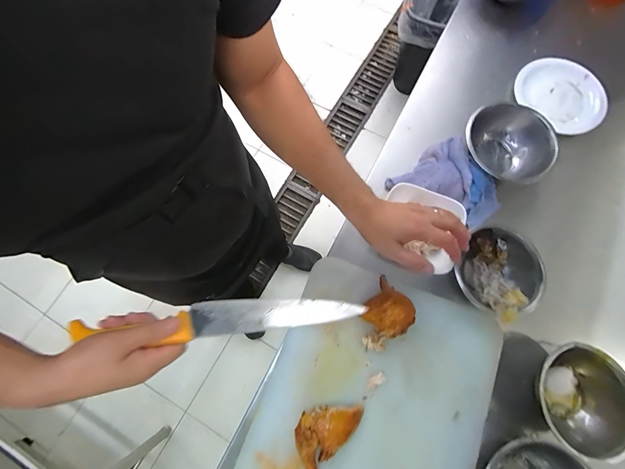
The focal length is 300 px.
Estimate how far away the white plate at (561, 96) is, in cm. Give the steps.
Edge pixels: (514, 97), (608, 97)
True size across the line of sight ≈ 20.1 cm
Apparent size = 608 − 514 = 94 px
Distance from the camera = focal length × true size ÷ apparent size = 300 × 20.1 ÷ 94 = 64.1 cm
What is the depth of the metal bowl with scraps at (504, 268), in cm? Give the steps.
Edge pixels: (464, 253), (541, 295)
True size across the line of sight ≈ 15.4 cm
Apparent size = √((541 − 464)² + (295 − 253)²) = 88 px
Distance from the camera = focal length × true size ÷ apparent size = 300 × 15.4 ÷ 88 = 52.5 cm
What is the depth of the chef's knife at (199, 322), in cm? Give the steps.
Edge pixels: (72, 341), (350, 303)
True size across the line of sight ≈ 37.5 cm
Apparent size = √((350 − 72)² + (341 − 303)²) = 281 px
Distance from the camera = focal length × true size ÷ apparent size = 300 × 37.5 ÷ 281 = 40.0 cm
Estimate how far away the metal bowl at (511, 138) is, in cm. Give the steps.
Edge pixels: (466, 143), (558, 143)
True size across the line of sight ≈ 18.1 cm
Apparent size = 558 − 466 = 92 px
Distance from the camera = focal length × true size ÷ apparent size = 300 × 18.1 ÷ 92 = 59.0 cm
